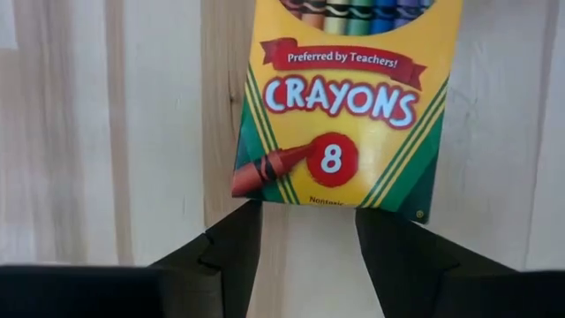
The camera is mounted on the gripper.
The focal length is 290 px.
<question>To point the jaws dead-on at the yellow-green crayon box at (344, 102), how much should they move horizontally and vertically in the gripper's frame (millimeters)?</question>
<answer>right 9 mm, up 41 mm</answer>
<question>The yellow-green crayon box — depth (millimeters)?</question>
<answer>90 mm</answer>
